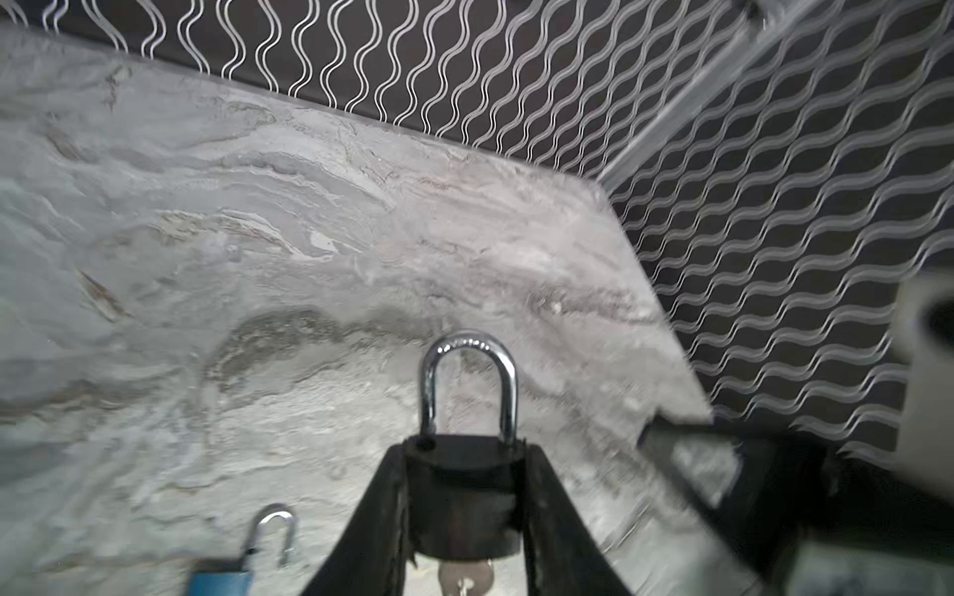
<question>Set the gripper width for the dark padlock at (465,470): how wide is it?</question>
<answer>3.2 cm</answer>
